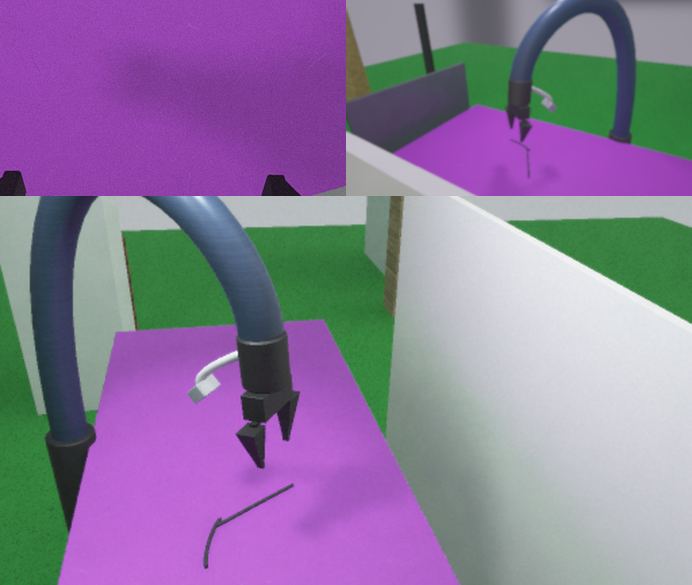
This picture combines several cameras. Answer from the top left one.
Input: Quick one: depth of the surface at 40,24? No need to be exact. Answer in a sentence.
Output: The depth is 233mm.
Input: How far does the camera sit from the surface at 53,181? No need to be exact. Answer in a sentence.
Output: I'd estimate 347mm.
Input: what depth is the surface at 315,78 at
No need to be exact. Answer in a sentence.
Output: The camera is 268mm from the surface at 315,78.
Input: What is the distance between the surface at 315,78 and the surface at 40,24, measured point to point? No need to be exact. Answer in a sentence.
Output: My estimate is 178mm.
